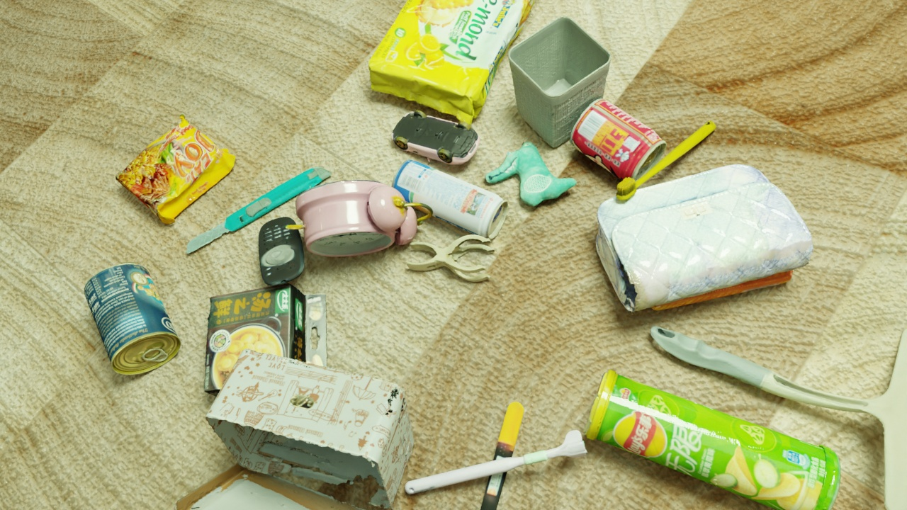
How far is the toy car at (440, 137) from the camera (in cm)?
82.5
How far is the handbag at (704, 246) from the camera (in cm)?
69.2
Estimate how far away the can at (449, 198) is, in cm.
77.4
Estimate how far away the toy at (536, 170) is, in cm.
78.9
